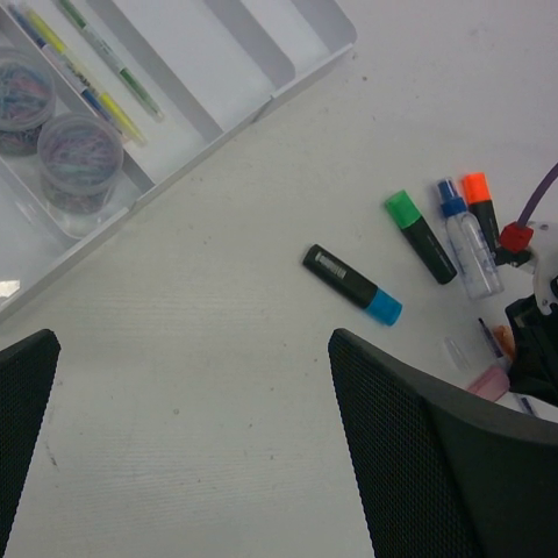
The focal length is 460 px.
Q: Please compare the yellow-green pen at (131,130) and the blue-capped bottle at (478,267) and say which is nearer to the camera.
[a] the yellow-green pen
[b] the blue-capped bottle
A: [a] the yellow-green pen
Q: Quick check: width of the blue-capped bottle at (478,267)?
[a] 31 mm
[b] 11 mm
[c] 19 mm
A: [a] 31 mm
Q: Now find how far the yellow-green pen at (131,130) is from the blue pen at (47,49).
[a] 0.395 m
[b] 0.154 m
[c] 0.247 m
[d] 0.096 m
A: [d] 0.096 m
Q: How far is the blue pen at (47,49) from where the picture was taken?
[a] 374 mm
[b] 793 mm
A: [a] 374 mm
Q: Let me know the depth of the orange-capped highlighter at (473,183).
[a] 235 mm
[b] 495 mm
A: [b] 495 mm
